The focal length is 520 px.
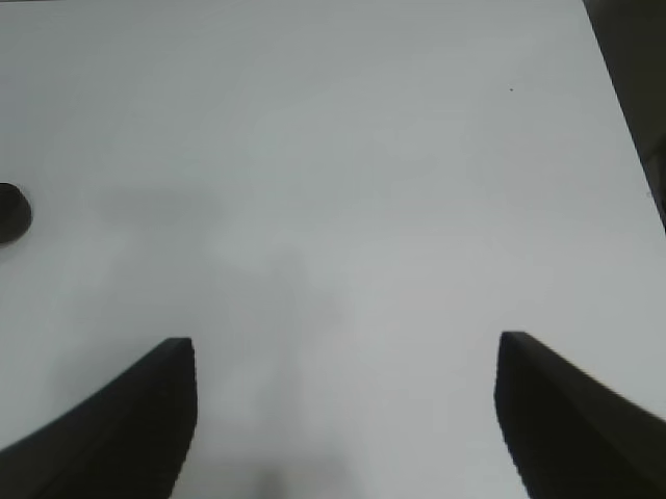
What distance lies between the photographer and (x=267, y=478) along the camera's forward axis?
0.30m

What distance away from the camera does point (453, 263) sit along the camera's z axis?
378mm

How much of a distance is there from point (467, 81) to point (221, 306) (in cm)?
29.7

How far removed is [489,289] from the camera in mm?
368

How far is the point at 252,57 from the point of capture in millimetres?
488

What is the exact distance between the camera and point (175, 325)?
35.2cm

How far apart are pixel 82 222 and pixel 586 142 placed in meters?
0.41

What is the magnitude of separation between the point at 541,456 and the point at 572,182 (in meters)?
0.36

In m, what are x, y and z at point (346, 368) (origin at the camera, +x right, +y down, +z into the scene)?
(0.008, 0.089, 0.338)

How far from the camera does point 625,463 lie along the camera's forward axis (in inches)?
2.77

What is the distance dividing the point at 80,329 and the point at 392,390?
21.0 centimetres

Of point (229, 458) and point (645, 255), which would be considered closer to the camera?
point (229, 458)

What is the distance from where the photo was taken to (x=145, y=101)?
0.46 metres

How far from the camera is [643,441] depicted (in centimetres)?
7.4

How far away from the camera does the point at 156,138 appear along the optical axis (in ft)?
1.43

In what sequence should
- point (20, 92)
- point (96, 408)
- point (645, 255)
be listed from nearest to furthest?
1. point (96, 408)
2. point (645, 255)
3. point (20, 92)

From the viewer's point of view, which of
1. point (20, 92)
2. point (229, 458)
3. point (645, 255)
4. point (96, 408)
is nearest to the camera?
point (96, 408)

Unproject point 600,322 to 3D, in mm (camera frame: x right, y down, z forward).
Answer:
(182, 62, 357)

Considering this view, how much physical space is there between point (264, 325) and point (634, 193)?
11.91 inches

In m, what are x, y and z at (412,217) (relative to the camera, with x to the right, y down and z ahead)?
(0.061, -0.011, 0.398)

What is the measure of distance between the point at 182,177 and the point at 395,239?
6.94 inches

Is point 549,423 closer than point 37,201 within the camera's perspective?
Yes
